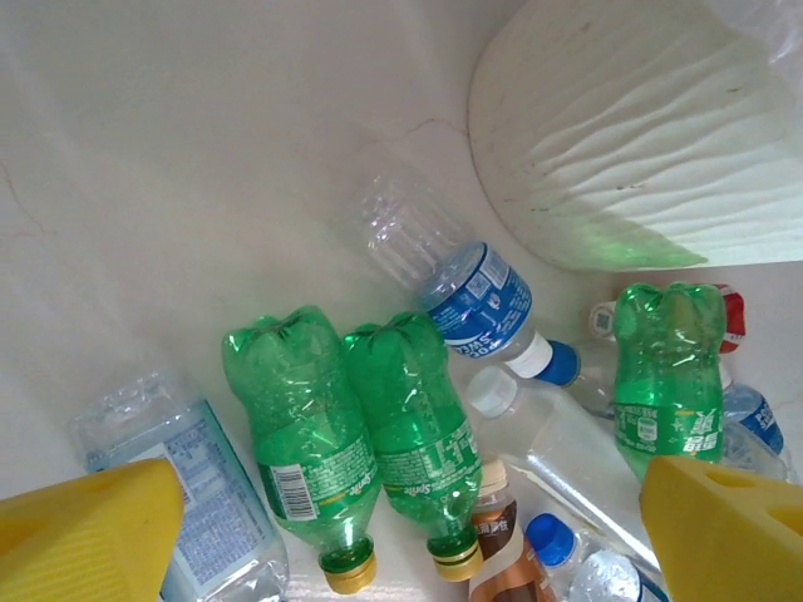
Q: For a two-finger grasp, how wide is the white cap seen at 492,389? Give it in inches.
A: 1.1 in
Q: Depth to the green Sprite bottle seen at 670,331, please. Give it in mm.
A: 289 mm
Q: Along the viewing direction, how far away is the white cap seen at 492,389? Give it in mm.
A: 314 mm
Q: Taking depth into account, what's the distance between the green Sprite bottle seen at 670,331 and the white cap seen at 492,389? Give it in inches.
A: 4.4 in
